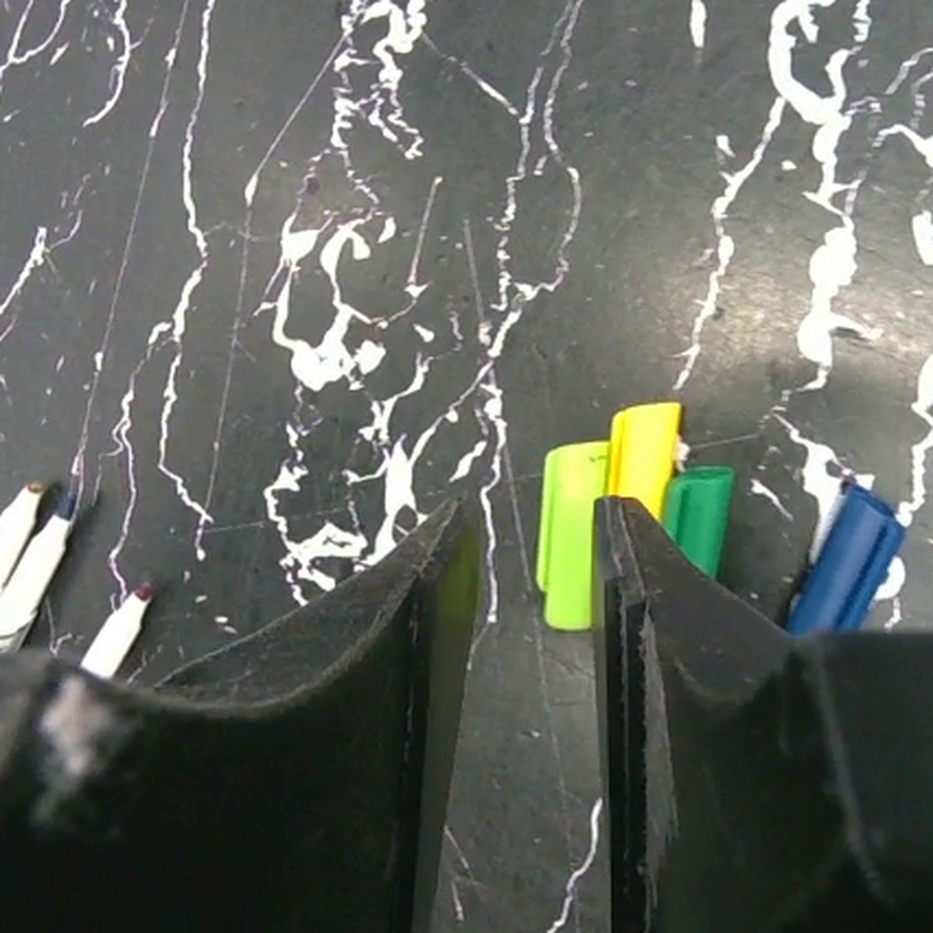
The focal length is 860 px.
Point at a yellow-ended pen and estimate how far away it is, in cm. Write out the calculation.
Position in the image: (644, 441)
Edge pixels: (610, 454), (673, 462)
Size in pixels = sqrt((673 - 610)^2 + (462 - 454)^2) = 64 px
Real size ≈ 1.4 cm
Depth = focal length * real size / size in pixels = 860 * 1.4 / 64 = 18.8 cm
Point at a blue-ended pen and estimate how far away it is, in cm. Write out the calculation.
Position in the image: (848, 572)
Edge pixels: (819, 556), (878, 584)
Size in pixels = sqrt((878 - 819)^2 + (584 - 556)^2) = 65 px
Real size ≈ 1.3 cm
Depth = focal length * real size / size in pixels = 860 * 1.3 / 65 = 17.2 cm
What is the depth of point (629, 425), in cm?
18.4
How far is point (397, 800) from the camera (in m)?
0.077
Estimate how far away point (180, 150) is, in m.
0.220
